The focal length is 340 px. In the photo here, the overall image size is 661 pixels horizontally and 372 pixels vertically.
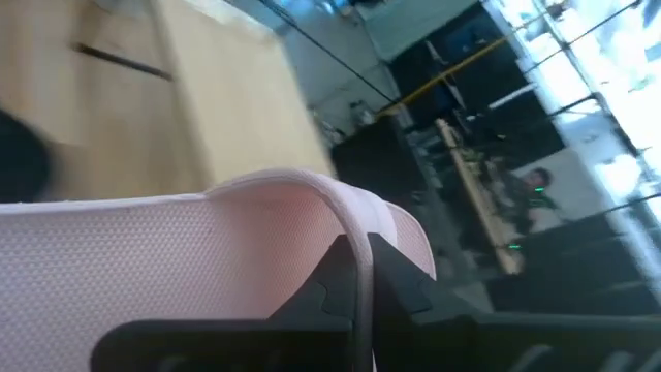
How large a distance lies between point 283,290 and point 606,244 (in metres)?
3.870

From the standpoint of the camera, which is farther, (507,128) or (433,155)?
(507,128)

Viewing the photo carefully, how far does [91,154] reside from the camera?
339mm

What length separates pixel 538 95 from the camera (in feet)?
10.602

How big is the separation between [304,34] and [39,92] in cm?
332.1

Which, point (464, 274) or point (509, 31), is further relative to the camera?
point (509, 31)

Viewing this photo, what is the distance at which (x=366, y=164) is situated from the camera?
2571 millimetres

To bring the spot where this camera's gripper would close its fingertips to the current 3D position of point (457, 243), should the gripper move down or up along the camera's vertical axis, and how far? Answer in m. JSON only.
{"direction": "down", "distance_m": 0.436}

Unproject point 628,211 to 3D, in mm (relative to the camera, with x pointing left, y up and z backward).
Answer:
(-2667, -198, -2961)

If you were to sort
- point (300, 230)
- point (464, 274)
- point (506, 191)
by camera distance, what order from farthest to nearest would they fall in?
point (506, 191), point (464, 274), point (300, 230)

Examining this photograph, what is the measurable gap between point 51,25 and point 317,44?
133.56 inches

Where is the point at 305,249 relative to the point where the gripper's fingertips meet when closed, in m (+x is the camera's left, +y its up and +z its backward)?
(0.020, -0.006, -0.028)

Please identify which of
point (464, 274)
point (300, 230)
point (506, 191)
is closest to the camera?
point (300, 230)

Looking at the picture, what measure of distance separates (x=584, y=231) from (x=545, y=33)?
1.916m

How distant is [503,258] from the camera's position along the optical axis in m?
2.446

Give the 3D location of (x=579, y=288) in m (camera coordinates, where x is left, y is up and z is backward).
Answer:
(-2.333, -0.926, -3.090)

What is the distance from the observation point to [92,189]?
326 millimetres

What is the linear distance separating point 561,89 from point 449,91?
1.104 m

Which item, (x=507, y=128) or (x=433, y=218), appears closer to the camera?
(x=433, y=218)

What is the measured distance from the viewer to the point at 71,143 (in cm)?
32.7

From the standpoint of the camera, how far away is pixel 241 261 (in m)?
0.128

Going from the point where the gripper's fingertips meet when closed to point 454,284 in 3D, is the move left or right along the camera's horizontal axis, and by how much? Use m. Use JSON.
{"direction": "right", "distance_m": 1.030}

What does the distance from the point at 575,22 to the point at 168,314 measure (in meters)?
4.136

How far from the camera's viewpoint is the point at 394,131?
8.139ft

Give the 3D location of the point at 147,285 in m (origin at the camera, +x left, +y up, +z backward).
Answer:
(0.060, -0.032, -0.110)

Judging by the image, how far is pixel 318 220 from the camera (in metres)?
0.135

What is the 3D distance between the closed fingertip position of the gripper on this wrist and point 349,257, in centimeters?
2.2
